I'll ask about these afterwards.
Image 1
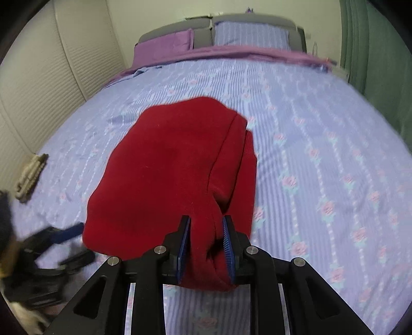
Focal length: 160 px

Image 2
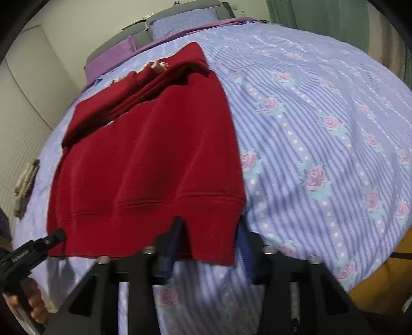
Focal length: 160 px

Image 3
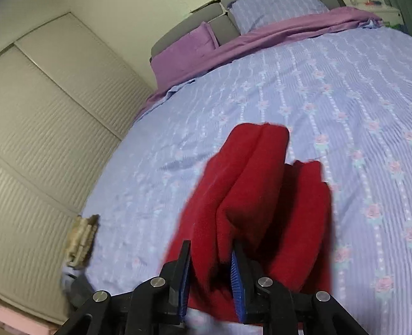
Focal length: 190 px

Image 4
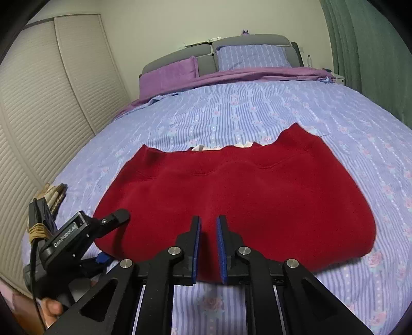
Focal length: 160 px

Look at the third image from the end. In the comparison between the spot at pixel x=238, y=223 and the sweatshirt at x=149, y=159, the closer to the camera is the spot at pixel x=238, y=223.
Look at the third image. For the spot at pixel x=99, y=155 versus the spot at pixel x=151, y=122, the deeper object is the spot at pixel x=99, y=155.
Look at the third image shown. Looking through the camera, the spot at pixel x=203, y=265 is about 9 centimetres away.
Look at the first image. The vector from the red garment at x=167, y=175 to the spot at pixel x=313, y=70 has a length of 82 centimetres.
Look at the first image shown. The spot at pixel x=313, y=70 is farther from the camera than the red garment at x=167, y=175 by 35 centimetres.
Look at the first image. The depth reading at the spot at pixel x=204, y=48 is 84 centimetres.
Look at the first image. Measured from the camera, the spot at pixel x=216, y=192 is 14 centimetres away.
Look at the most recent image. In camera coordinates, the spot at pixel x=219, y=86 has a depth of 69 centimetres.
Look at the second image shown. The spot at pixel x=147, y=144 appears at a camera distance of 14 centimetres.
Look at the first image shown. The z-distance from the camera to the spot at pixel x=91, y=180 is 26 centimetres.
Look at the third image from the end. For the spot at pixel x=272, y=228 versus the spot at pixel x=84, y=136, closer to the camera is the spot at pixel x=272, y=228.
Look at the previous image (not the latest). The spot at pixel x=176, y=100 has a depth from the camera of 92 centimetres.
